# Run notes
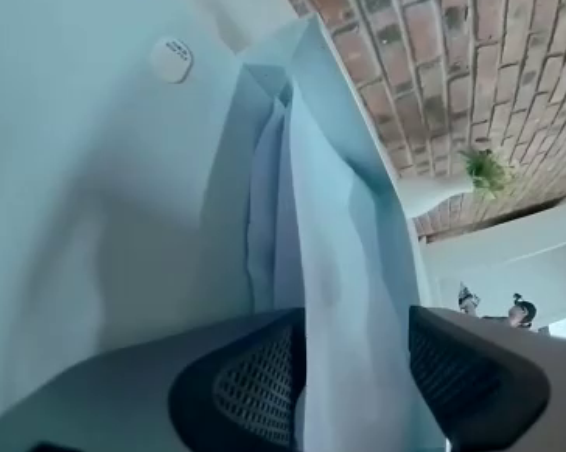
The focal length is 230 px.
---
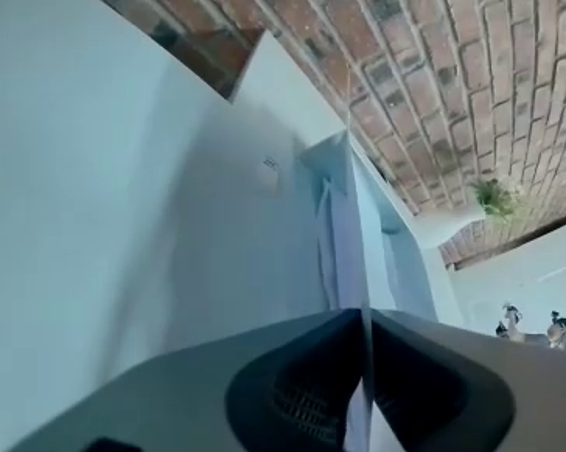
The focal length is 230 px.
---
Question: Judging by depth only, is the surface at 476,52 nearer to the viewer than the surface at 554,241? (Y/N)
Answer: Y

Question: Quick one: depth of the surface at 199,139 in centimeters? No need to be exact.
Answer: It's roughly 16 centimetres from the lens.

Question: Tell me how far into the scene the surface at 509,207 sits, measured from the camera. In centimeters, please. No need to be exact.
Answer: Its depth is about 41 centimetres.

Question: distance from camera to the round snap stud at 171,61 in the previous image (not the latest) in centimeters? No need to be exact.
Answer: Close to 10 centimetres.

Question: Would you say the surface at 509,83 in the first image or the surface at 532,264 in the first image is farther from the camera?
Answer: The surface at 532,264 in the first image, I'd say.

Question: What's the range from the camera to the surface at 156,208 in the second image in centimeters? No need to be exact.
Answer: 13 centimetres, roughly.

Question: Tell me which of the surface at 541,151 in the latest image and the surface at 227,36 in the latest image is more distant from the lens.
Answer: The farther one is the surface at 541,151 in the latest image.

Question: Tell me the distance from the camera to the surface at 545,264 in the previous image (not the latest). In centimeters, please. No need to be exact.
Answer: 167 centimetres or so.

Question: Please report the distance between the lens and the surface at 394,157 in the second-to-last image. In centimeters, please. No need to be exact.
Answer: Estimated at 61 centimetres.

